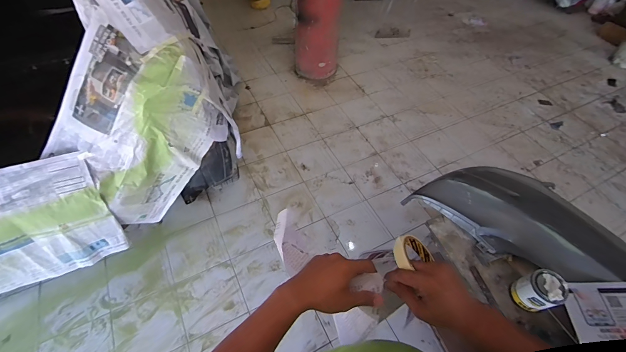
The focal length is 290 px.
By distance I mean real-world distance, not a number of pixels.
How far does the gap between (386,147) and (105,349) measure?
206.7cm

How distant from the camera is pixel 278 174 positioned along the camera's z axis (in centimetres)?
202.6

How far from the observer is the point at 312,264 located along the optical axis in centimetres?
45.3

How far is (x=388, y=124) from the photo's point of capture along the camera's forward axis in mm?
2486

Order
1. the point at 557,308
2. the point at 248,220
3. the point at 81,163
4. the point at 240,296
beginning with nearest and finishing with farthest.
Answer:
the point at 557,308 → the point at 81,163 → the point at 240,296 → the point at 248,220

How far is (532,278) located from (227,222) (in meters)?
1.493

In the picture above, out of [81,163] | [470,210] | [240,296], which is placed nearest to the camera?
[81,163]

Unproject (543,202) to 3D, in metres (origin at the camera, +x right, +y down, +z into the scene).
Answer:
(0.943, 0.110, 1.196)

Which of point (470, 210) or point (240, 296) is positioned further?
point (240, 296)

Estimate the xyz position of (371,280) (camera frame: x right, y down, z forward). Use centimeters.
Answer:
(9.3, 16.6, 46.4)

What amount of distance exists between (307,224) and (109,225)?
3.344 feet

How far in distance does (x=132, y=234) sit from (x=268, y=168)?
906 mm

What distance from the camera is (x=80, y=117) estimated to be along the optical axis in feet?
3.227

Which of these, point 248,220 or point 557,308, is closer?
point 557,308

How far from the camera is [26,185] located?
97.9 centimetres

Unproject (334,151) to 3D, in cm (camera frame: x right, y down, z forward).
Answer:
(16.4, -18.6, 220.2)

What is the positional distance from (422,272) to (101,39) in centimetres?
113.4

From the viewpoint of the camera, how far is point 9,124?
4.933 feet

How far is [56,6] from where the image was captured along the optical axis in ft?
5.734

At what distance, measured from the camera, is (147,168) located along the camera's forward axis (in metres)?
1.116

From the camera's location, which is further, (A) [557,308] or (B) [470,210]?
(B) [470,210]

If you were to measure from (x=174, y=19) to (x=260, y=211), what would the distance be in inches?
44.16

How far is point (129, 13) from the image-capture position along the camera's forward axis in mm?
956
